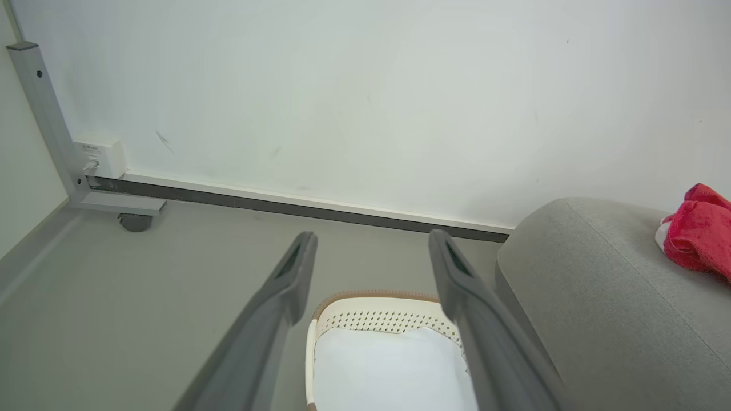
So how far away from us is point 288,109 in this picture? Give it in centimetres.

65.8 cm or so.

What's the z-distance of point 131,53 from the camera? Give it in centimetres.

Roughly 55.7 cm.

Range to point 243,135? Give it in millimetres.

Roughly 687 mm.

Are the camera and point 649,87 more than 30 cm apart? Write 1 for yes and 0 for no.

1

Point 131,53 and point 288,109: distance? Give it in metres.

About 0.334 m apart.

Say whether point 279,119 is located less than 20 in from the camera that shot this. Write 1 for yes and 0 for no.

0

